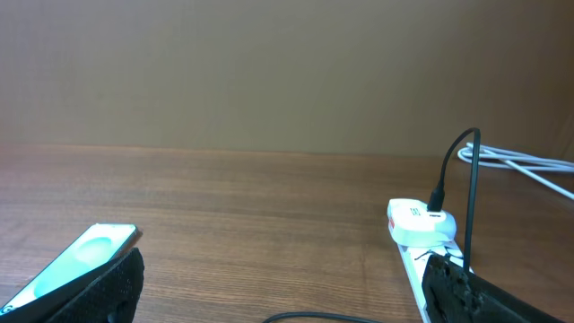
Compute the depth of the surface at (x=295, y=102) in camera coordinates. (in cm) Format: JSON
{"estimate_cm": 59.6}

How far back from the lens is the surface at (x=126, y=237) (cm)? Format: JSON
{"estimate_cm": 37.3}

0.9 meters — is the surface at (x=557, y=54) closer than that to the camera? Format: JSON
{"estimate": true}

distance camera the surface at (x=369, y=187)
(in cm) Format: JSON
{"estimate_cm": 50.3}

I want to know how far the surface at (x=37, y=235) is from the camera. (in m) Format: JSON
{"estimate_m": 0.391}

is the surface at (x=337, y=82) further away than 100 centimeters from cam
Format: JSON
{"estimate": false}

